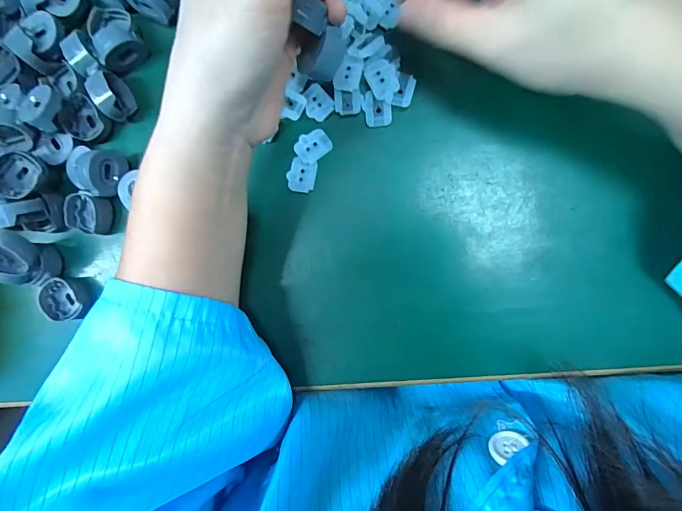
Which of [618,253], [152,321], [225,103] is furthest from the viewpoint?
[618,253]

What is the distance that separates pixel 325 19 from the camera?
0.20 metres

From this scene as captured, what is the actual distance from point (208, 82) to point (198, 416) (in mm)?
162

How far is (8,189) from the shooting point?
0.25 m

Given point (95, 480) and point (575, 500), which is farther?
point (95, 480)

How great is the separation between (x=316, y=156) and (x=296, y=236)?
2.05 inches

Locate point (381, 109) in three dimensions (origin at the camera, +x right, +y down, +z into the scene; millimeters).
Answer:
(24, -89, 240)

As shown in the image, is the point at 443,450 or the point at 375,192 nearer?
the point at 443,450

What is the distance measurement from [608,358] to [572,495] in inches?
4.32

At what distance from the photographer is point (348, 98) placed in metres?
0.24

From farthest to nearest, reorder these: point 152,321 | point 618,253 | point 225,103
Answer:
1. point 618,253
2. point 152,321
3. point 225,103

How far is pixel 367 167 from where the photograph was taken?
0.26 m

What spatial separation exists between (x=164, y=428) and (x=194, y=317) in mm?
59

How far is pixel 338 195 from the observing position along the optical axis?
0.26m

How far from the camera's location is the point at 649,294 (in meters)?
0.23

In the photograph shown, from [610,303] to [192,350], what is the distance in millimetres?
242

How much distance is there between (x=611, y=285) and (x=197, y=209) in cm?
24.0

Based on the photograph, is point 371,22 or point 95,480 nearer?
point 95,480

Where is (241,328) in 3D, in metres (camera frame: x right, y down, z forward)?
(-0.054, 0.039, 0.218)

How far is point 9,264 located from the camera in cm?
25.9

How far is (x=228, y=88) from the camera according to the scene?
15.9 centimetres

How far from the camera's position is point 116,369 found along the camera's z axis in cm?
18.2

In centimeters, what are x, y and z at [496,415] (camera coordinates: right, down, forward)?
(8.4, 8.6, 21.4)
